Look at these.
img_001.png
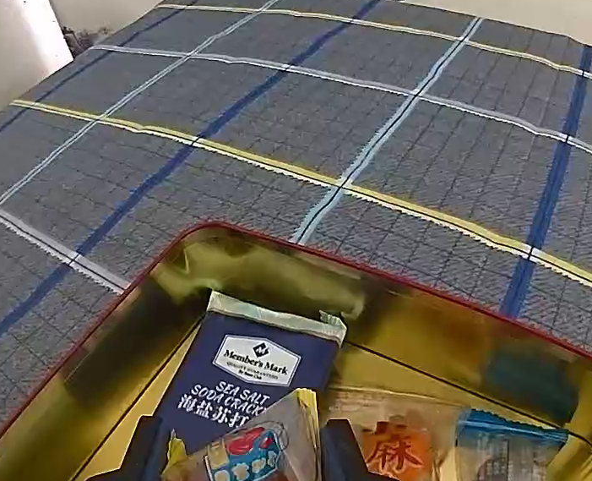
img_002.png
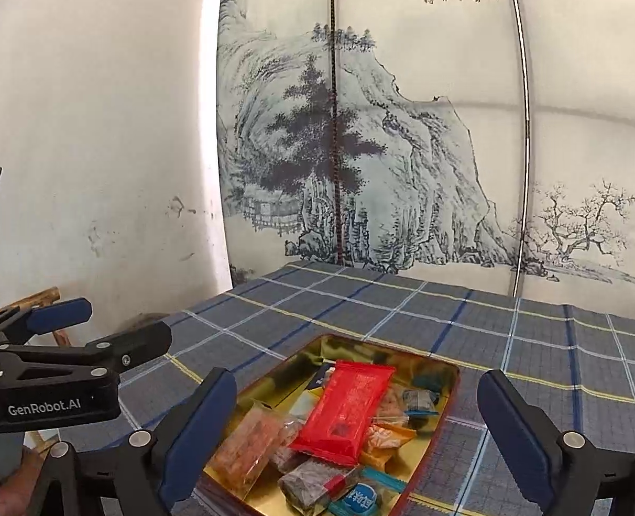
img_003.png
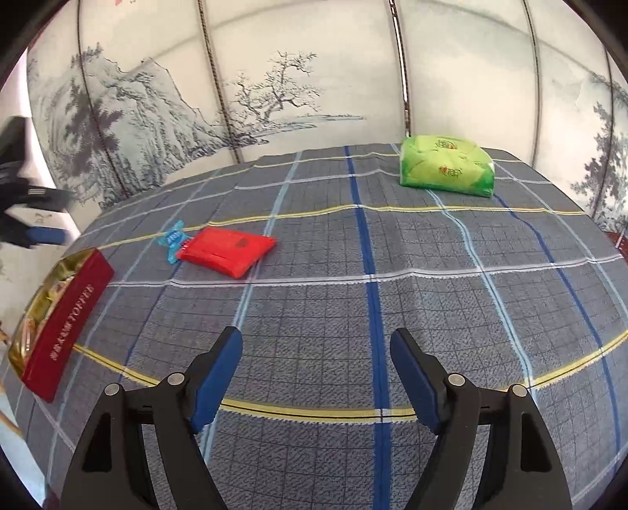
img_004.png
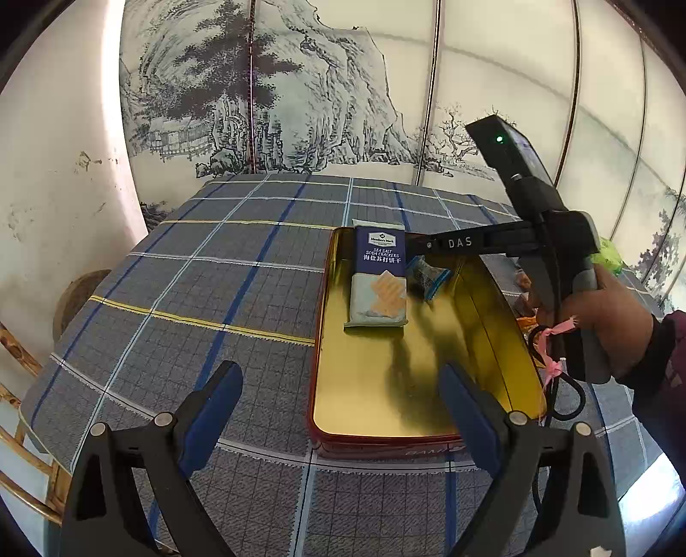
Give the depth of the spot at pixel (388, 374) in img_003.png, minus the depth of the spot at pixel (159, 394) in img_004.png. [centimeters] -4.8
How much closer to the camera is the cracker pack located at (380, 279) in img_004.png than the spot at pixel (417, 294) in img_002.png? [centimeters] 36.0
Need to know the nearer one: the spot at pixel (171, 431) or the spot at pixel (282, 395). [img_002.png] spot at pixel (171, 431)
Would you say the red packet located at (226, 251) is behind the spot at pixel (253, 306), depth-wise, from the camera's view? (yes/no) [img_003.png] Yes
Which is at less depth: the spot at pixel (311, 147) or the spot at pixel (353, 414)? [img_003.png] spot at pixel (353, 414)
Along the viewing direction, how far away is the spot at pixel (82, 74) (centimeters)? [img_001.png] 44.9
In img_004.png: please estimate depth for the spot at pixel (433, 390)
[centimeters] 21.0
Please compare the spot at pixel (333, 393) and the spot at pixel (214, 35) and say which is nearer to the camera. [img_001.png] spot at pixel (333, 393)
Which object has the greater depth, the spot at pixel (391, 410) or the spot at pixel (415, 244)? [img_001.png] spot at pixel (415, 244)
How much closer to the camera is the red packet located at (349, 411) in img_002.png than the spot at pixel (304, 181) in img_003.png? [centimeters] 10.9
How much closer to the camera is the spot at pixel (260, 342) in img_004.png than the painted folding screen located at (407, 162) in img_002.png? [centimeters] 52.9
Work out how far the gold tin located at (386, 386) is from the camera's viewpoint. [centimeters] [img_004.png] 21.4
